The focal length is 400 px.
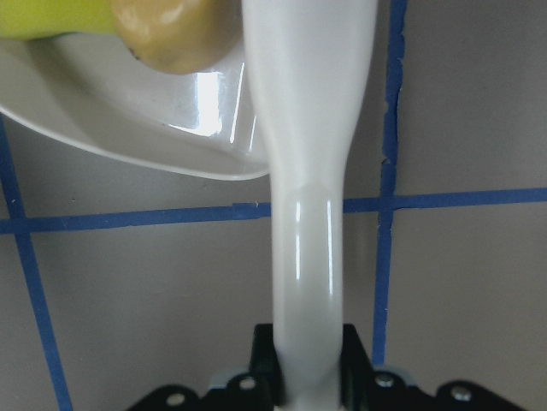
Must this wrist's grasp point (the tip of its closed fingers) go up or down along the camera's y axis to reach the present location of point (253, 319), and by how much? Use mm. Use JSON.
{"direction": "down", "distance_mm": 24}

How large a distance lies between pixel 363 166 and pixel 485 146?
0.080 meters

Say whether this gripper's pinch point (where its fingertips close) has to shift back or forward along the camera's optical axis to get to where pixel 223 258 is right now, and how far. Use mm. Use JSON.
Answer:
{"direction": "forward", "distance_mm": 110}

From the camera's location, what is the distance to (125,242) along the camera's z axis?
0.262 meters

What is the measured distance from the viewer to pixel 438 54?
0.236m

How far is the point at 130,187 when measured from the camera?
0.822ft

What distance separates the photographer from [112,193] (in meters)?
0.251

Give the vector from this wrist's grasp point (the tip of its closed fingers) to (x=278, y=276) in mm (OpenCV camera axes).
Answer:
(-11, -36, -28)

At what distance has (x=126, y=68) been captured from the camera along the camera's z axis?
0.715ft

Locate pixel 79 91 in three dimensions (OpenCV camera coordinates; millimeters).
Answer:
(-109, -61, 216)

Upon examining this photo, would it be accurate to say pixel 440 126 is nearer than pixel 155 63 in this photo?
No

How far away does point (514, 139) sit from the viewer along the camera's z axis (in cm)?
25.5

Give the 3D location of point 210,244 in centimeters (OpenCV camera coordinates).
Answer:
(-4.6, 2.8, 26.6)

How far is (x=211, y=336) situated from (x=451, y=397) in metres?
0.212

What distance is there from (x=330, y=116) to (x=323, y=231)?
0.119 ft

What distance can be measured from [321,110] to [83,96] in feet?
0.510

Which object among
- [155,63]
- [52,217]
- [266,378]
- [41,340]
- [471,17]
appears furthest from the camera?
[41,340]

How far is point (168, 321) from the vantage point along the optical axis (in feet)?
0.927

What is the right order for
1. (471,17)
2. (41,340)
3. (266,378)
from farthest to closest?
(41,340)
(471,17)
(266,378)

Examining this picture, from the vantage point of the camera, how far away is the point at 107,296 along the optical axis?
0.273 meters

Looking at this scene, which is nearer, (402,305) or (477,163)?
(477,163)

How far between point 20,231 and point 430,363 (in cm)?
30.9

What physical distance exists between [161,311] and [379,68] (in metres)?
0.217

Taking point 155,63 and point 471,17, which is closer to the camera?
point 155,63

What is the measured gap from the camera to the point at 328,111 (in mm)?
122

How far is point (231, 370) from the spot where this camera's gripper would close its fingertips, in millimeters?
160

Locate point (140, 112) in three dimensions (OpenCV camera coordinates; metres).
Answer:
(-0.079, -0.052, 0.226)
